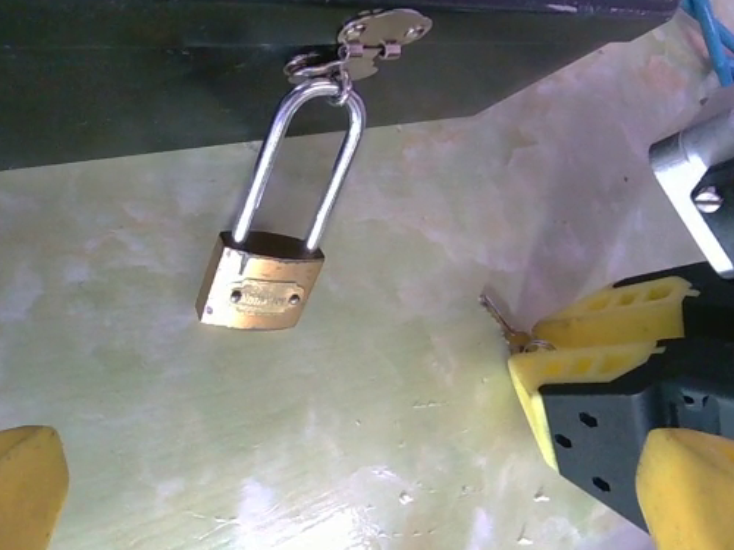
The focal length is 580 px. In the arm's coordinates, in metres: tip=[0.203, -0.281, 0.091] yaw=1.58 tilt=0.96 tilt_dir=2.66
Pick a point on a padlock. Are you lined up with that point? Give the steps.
Padlock: at (260, 286)
Where the gripper would land if lowered straight down: (192, 416)
Gap right in the picture ≈ 0.008 m
Gap up in the picture ≈ 0.034 m
Picture right, in the arm's axes = (cos(yaw), sin(yaw)) = (cos(1.58), sin(1.58)) = (-0.009, 1.000)
Picture up, in the arm's axes = (-sin(yaw), cos(yaw)) = (-1.000, -0.009)
Move = gap right × picture right + gap up × picture up = 0.008 × (-0.009, 1.000) + 0.034 × (-1.000, -0.009) = (-0.034, 0.008) m
Target = tip + move = (0.203, -0.281) + (-0.034, 0.008) = (0.169, -0.273) m
Distance to move = √((-0.034)² + 0.008²) = 0.035 m
Lined up (within 0.02 m)? 0.035 ≥ 0.02, so no
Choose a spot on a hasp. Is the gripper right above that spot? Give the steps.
Hasp: at (380, 34)
Where the gripper would land if lowered straight down: (192, 416)
Gap right in the picture ≈ 0.006 m
Gap up in the picture ≈ 0.077 m
Picture right, in the arm's axes = (cos(yaw), sin(yaw)) = (cos(1.58), sin(1.58)) = (-0.009, 1.000)
Picture up, in the arm's axes = (-sin(yaw), cos(yaw)) = (-1.000, -0.009)
Move = gap right × picture right + gap up × picture up = 0.006 × (-0.009, 1.000) + 0.077 × (-1.000, -0.009) = (-0.077, 0.005) m
Target = tip + move = (0.203, -0.281) + (-0.077, 0.005) = (0.126, -0.276) m
Distance to move = √((-0.077)² + 0.005²) = 0.077 m
Lined up (within 0.02 m)? 0.077 ≥ 0.02, so no
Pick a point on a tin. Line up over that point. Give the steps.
Tin: at (168, 52)
Where the gripper would land if lowered straight down: (192, 416)
Gap right in the picture ≈ -0.033 m
Gap up in the picture ≈ 0.064 m
Picture right, in the arm's axes = (cos(yaw), sin(yaw)) = (cos(1.58), sin(1.58)) = (-0.009, 1.000)
Picture up, in the arm's axes = (-sin(yaw), cos(yaw)) = (-1.000, -0.009)
Move = gap right × picture right + gap up × picture up = -0.033 × (-0.009, 1.000) + 0.064 × (-1.000, -0.009) = (-0.064, -0.034) m
Target = tip + move = (0.203, -0.281) + (-0.064, -0.034) = (0.139, -0.315) m
Distance to move = √((-0.064)² + (-0.034)²) = 0.072 m
Lined up before moving (within 0.02 m)? 0.072 ≥ 0.02, so no
